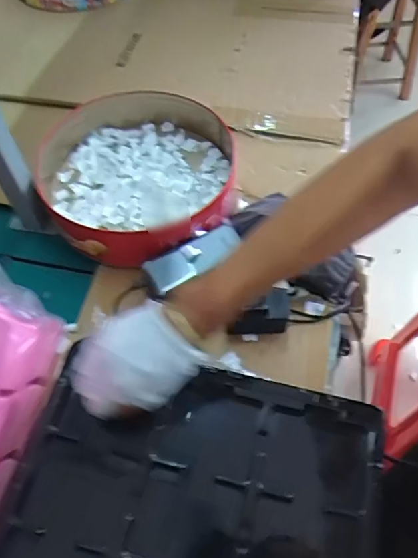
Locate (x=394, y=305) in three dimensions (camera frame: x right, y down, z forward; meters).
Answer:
(0.526, 0.072, 1.388)

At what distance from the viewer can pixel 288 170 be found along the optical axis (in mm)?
739

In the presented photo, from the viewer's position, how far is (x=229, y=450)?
0.637 meters

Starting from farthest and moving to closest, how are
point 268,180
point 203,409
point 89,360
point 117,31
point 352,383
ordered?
point 352,383
point 117,31
point 268,180
point 203,409
point 89,360

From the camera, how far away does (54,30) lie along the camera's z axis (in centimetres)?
96.4

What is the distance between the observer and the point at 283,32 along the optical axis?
935 mm

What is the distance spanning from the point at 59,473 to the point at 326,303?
361mm

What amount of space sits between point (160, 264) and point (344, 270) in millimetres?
229

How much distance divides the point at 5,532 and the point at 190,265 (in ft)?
1.080

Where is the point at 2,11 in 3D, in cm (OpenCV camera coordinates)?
(-45.1, -58.4, 103.1)

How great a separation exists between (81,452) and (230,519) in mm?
215

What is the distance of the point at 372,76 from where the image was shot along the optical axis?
187.9 centimetres

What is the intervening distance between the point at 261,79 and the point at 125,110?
26.7 cm

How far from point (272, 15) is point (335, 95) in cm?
26.7

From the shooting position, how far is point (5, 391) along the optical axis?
52.0 centimetres

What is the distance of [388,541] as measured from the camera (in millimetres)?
645

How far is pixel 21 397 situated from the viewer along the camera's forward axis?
22.25 inches

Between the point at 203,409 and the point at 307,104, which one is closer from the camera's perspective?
the point at 203,409

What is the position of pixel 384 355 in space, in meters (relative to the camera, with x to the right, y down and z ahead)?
(0.464, 0.202, 1.304)

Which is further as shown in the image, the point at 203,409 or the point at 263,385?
the point at 203,409

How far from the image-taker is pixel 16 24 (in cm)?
101.1

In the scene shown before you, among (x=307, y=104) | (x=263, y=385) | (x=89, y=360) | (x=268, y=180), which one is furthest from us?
(x=307, y=104)

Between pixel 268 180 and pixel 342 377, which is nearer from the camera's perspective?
pixel 268 180
